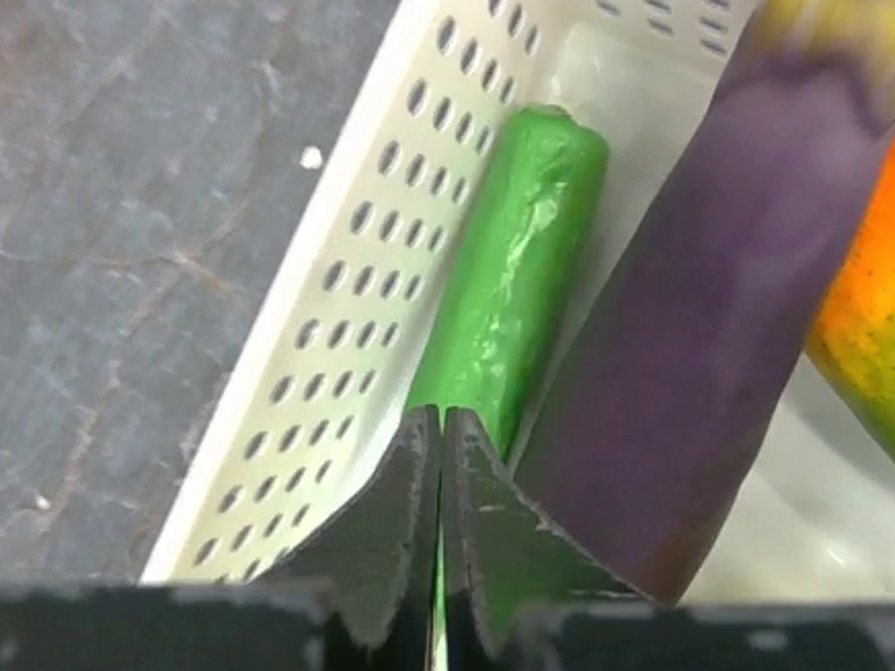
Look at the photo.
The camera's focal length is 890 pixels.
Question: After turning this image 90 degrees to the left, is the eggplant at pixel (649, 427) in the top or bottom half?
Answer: Top.

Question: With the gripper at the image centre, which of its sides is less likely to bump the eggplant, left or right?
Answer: Left.

